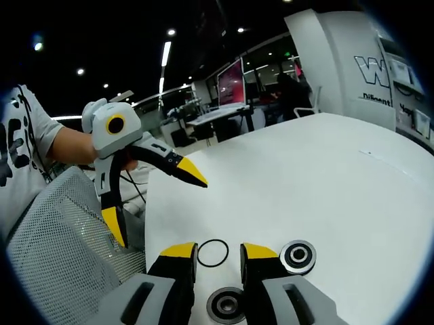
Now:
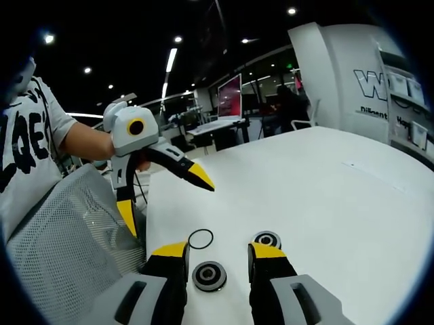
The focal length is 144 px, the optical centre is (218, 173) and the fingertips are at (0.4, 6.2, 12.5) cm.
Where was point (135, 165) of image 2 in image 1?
[120, 166]
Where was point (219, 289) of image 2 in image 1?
[242, 319]
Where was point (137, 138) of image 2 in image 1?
[118, 136]
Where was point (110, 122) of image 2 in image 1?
[90, 122]
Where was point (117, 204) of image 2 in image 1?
[102, 212]
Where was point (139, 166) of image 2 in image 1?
[125, 167]
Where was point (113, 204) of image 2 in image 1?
[100, 212]
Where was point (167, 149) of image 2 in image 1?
[153, 145]
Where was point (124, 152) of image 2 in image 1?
[107, 153]
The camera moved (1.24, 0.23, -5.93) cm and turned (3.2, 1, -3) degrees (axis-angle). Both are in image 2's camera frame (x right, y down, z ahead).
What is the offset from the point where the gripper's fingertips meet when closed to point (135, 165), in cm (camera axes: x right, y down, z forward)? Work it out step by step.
Same point in image 1: (120, 166)
Lens distortion: too large to triangulate
Estimated depth ≈ 20.9 cm
Right of the camera ≈ -13.7 cm
Down from the camera ≈ -1.3 cm
Offset = (right, down, depth) - fingertips = (-13.7, -1.3, 20.9) - (0.4, 6.2, 12.5) = (-14.1, -7.5, 8.4) cm
Between the fingers? no
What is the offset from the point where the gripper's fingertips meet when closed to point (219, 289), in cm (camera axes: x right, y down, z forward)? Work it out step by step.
Same point in image 1: (242, 319)
Lens distortion: too large to triangulate
Estimated depth ≈ 13.2 cm
Right of the camera ≈ 0.1 cm
Down from the camera ≈ 14.0 cm
Offset = (right, down, depth) - fingertips = (0.1, 14.0, 13.2) - (0.4, 6.2, 12.5) = (-0.3, 7.8, 0.7) cm
Between the fingers? no
